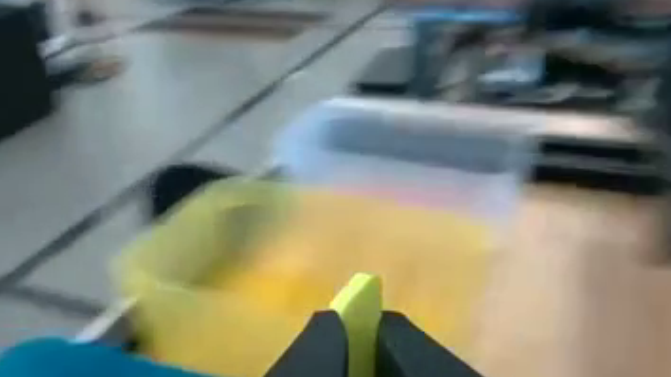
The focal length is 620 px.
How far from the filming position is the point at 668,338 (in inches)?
14.37

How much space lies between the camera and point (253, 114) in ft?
10.71

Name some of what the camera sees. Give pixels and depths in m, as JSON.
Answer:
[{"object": "yellow-green eraser", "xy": [357, 319], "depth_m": 0.098}]

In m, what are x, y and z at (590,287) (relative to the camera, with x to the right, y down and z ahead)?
(0.169, 0.066, 0.412)

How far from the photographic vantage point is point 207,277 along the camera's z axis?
0.41 meters

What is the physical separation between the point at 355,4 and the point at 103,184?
3248 mm

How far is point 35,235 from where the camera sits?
218.9 centimetres

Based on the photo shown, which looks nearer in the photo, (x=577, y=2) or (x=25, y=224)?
(x=577, y=2)

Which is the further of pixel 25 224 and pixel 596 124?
pixel 25 224

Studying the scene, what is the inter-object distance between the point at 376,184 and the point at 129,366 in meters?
0.24

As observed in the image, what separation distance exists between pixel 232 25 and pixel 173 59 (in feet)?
2.95

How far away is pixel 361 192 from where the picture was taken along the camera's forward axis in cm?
46.0

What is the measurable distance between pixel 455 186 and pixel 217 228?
16.8cm

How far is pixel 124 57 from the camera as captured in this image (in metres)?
4.33

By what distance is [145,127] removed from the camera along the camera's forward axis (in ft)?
10.31

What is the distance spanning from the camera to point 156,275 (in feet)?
1.17

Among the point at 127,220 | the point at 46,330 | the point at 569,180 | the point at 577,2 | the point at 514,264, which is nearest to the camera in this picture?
the point at 514,264

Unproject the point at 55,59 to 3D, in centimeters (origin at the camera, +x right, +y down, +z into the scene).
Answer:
(-179.7, -82.4, 392.1)
